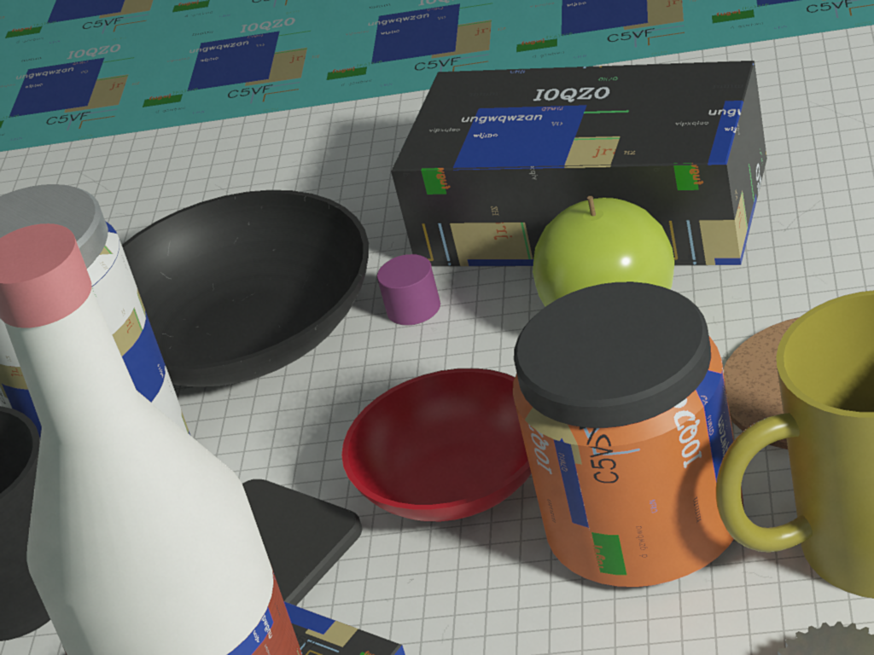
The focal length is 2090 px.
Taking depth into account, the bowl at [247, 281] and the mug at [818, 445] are 40 cm apart.
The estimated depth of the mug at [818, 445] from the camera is 82 cm.
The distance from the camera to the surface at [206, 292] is 112 cm.
